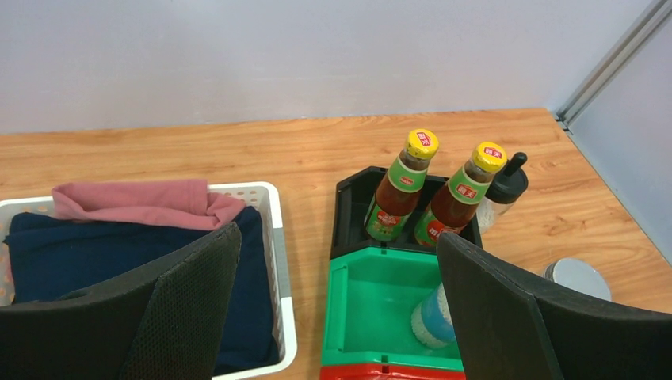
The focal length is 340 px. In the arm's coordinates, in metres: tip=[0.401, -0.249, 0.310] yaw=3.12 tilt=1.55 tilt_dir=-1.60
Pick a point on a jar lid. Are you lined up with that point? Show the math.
Jar lid: at (570, 272)
Spot straight below the gripper: (303, 374)
Offset right in the image ≈ 0.241 m
Offset up in the image ≈ 0.068 m
Image right, in the arm's axes = (cos(yaw), sin(yaw)) = (cos(3.12), sin(3.12)) = (-1.000, 0.022)
Image up, in the arm's axes = (-sin(yaw), cos(yaw)) = (-0.022, -1.000)
Move = offset right × image right + offset up × image up = 0.241 × (-1.000, 0.022) + 0.068 × (-0.022, -1.000) = (-0.242, -0.063) m
Goal = tip + move = (0.401, -0.249) + (-0.242, -0.063) = (0.159, -0.312) m
Distance to move = √((-0.242)² + (-0.063)²) = 0.250 m
Lined up (within 0.02 m)? 0.250 ≥ 0.02, so no
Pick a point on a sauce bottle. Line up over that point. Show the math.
Sauce bottle: at (398, 191)
Spot straight below the gripper: (303, 374)
Offset right in the image ≈ 0.085 m
Offset up in the image ≈ 0.163 m
Image right, in the arm's axes = (cos(yaw), sin(yaw)) = (cos(3.12), sin(3.12)) = (-1.000, 0.022)
Image up, in the arm's axes = (-sin(yaw), cos(yaw)) = (-0.022, -1.000)
Move = offset right × image right + offset up × image up = 0.085 × (-1.000, 0.022) + 0.163 × (-0.022, -1.000) = (-0.089, -0.161) m
Goal = tip + move = (0.401, -0.249) + (-0.089, -0.161) = (0.312, -0.410) m
Distance to move = √((-0.089)² + (-0.161)²) = 0.184 m
Lined up to begin with (within 0.02 m)? 0.184 ≥ 0.02, so no
